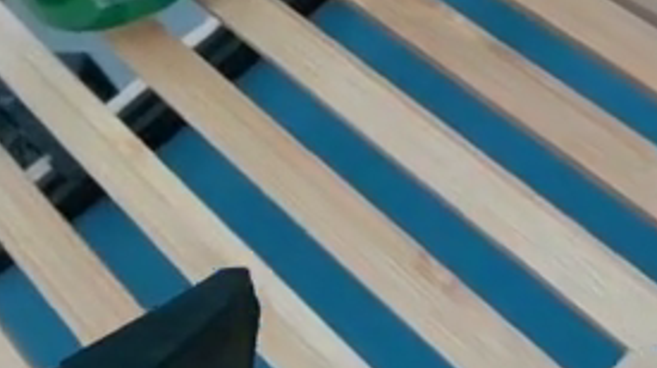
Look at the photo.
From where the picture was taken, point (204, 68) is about 20.5 cm away.
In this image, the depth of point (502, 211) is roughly 17.3 cm.
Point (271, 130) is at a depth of 19.3 cm.
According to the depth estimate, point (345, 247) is 17.6 cm from the camera.
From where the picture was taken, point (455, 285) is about 16.8 cm away.
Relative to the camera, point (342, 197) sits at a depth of 18.1 cm.
